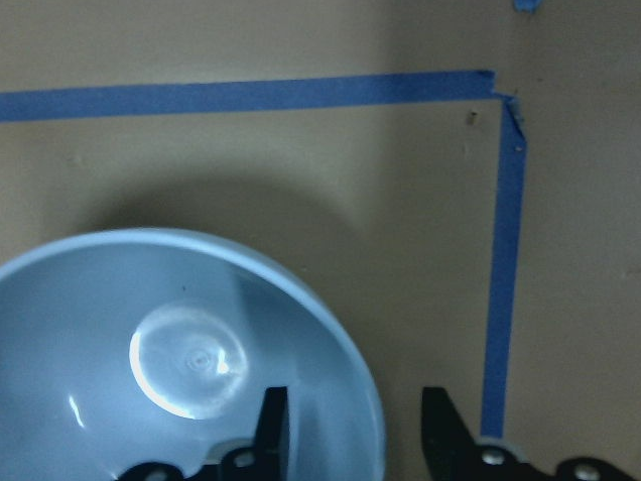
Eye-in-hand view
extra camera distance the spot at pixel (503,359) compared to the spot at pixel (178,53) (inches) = 1.2
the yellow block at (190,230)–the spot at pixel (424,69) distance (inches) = Yellow block not found.
